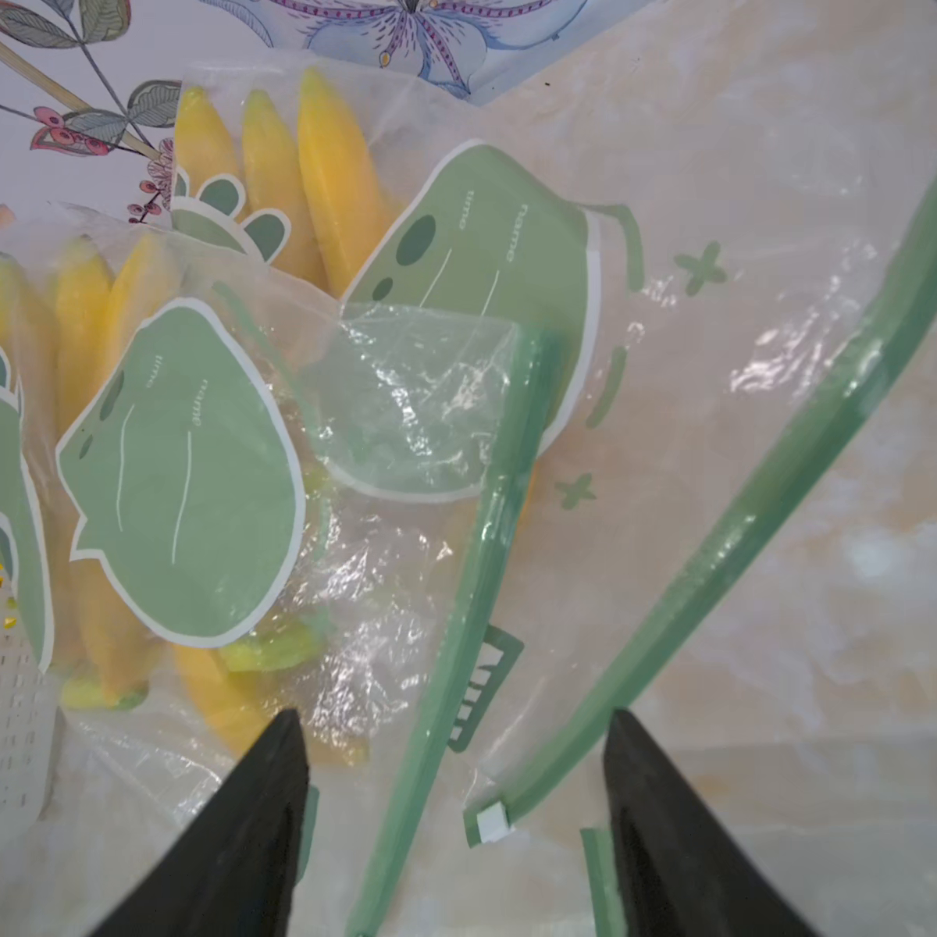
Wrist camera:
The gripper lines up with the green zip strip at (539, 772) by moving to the right.
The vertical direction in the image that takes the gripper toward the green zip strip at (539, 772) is down.
